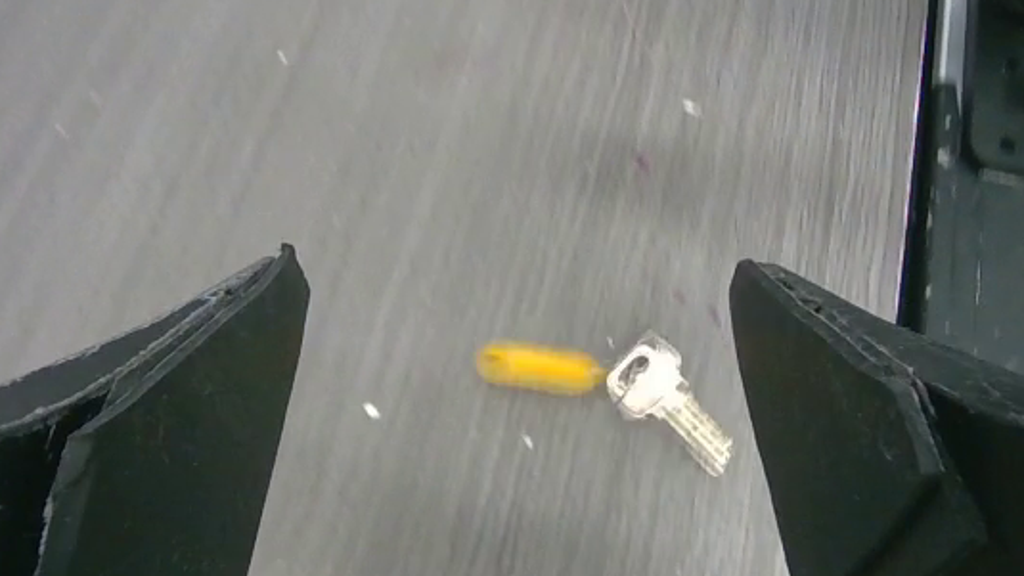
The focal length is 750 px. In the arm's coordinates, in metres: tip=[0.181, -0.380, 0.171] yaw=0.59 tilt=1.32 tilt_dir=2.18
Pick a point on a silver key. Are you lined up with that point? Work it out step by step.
Silver key: pixel (672, 398)
Where the gripper would land if lowered vertically: (559, 407)
Error right in the picture ~ 0.043 m
Error up in the picture ~ 0.003 m
Picture right, in the arm's axes = (cos(yaw), sin(yaw)) = (cos(0.59), sin(0.59)) = (0.831, 0.556)
Picture up, in the arm's axes = (-sin(yaw), cos(yaw)) = (-0.556, 0.831)
Move = error right * picture right + error up * picture up = 0.043 * (0.831, 0.556) + 0.003 * (-0.556, 0.831) = (0.034, 0.026) m
Goal = tip + move = (0.181, -0.380) + (0.034, 0.026) = (0.215, -0.354) m
Distance to move = sqrt(0.034**2 + 0.026**2) = 0.043 m
Lined up (within 0.02 m)? 0.043 >= 0.02, so no
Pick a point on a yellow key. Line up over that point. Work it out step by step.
Yellow key: pixel (542, 366)
Where the gripper would land if lowered vertically: (559, 407)
Error right in the picture ~ -0.006 m
Error up in the picture ~ 0.015 m
Picture right, in the arm's axes = (cos(yaw), sin(yaw)) = (cos(0.59), sin(0.59)) = (0.831, 0.556)
Picture up, in the arm's axes = (-sin(yaw), cos(yaw)) = (-0.556, 0.831)
Move = error right * picture right + error up * picture up = -0.006 * (0.831, 0.556) + 0.015 * (-0.556, 0.831) = (-0.013, 0.009) m
Goal = tip + move = (0.181, -0.380) + (-0.013, 0.009) = (0.168, -0.371) m
Distance to move = sqrt((-0.013)**2 + 0.009**2) = 0.016 m
Lined up before the move (within 0.02 m)? 0.016 < 0.02, so yes
